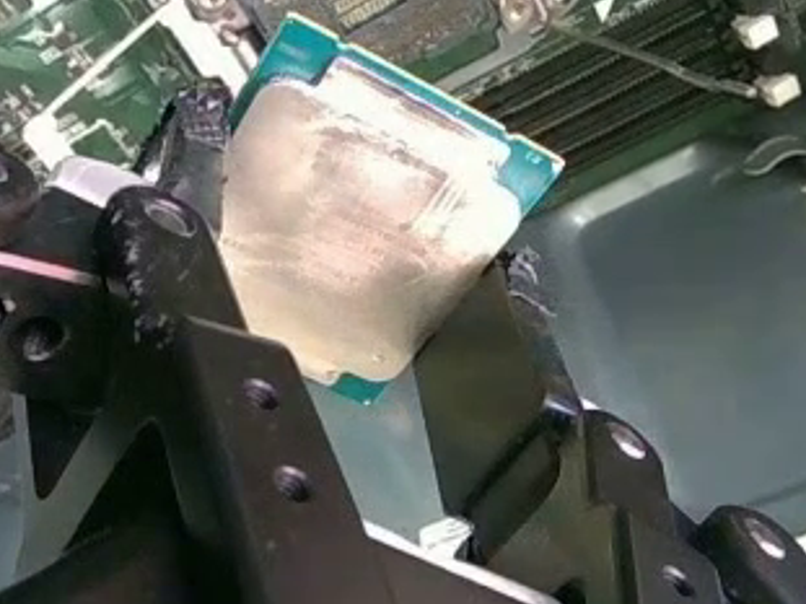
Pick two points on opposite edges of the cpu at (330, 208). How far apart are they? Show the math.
Actual span ≈ 4.0 cm
Edges: (227, 150), (466, 284)
Span in the image = √((466 - 227)² + (284 - 150)²) = 274 px
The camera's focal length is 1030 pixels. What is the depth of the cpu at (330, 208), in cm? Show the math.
Depth = focal length · actual span / span in the image = 1030 · 4.0 / 274 = 15.0 cm
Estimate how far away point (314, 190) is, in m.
0.141
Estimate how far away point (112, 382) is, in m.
0.099
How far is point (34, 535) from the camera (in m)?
0.101
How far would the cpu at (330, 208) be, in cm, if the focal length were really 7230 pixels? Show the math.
Depth = focal length · actual span / span in the image = 7230 · 4.0 / 274 = 105.5 cm
